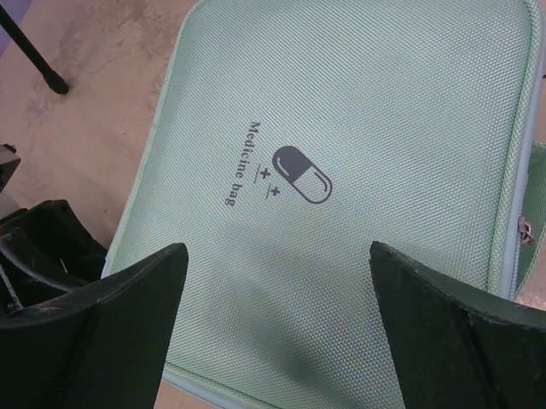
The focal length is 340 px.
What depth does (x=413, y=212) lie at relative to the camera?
0.157 meters

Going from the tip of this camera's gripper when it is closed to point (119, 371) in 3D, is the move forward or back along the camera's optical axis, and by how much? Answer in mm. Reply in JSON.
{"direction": "back", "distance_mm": 61}

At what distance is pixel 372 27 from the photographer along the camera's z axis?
185mm

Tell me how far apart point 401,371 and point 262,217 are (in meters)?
0.101

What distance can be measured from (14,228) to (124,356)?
0.210 metres

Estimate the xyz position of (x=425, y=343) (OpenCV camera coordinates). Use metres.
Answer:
(0.040, 0.037, 0.093)

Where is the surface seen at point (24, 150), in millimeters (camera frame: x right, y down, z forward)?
(-326, -76, 423)

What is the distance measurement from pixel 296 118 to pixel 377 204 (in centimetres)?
6.7

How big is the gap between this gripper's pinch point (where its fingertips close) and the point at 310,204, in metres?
0.037

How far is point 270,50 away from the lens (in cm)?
20.4

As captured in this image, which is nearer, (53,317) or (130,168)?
(53,317)

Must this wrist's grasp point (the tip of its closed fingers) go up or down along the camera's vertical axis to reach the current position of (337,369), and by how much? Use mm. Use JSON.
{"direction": "down", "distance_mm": 56}

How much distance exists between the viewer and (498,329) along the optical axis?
0.061 m

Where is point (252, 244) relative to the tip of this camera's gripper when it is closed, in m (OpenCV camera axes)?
(-0.013, 0.001, 0.032)

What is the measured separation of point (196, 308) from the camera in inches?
7.32

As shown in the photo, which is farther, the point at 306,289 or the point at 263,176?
the point at 263,176

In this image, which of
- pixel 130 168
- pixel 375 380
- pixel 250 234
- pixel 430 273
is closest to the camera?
pixel 430 273

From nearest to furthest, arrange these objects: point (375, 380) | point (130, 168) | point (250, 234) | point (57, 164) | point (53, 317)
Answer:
point (53, 317)
point (375, 380)
point (250, 234)
point (130, 168)
point (57, 164)

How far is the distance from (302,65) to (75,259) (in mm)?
249

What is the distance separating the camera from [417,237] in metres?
0.154

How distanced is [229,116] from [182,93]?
0.147 feet

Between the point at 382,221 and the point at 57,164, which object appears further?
the point at 57,164

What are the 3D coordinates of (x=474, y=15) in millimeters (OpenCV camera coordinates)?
(98, -98, 167)

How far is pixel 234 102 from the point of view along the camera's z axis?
0.675 feet

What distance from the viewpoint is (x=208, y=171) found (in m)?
0.203

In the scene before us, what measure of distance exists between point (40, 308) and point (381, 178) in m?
0.143

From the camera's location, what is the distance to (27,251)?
0.237 meters
